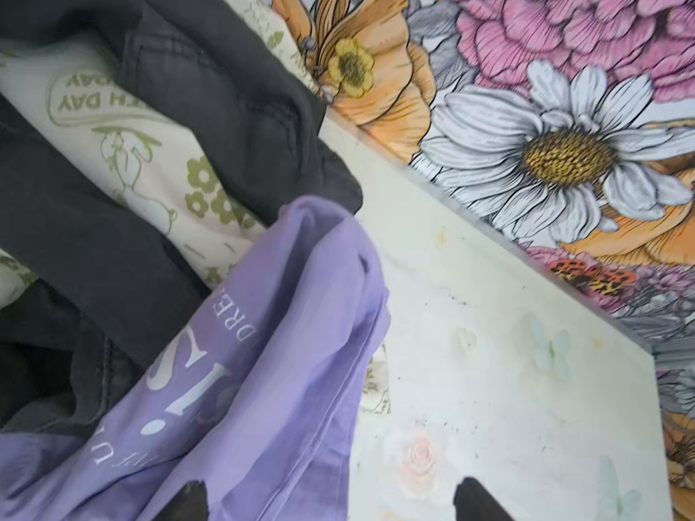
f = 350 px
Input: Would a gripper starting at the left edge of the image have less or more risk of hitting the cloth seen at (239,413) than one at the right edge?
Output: more
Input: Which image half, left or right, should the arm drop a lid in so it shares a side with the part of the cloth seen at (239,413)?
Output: left
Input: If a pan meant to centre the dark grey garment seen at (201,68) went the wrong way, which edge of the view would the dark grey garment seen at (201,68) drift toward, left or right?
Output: left
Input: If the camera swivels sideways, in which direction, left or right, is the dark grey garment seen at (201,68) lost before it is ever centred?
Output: right
